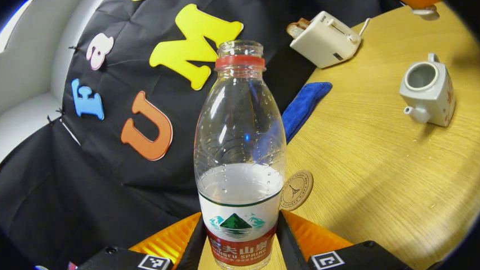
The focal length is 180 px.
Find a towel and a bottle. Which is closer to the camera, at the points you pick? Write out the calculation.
Towel: pixel (299, 110), depth: about 50.5 cm
Bottle: pixel (240, 139), depth: about 8.9 cm
Compare the depths: 8.9 < 50.5
Closer: bottle
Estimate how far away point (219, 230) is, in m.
0.099
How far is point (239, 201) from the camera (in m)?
0.090
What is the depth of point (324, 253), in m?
0.064
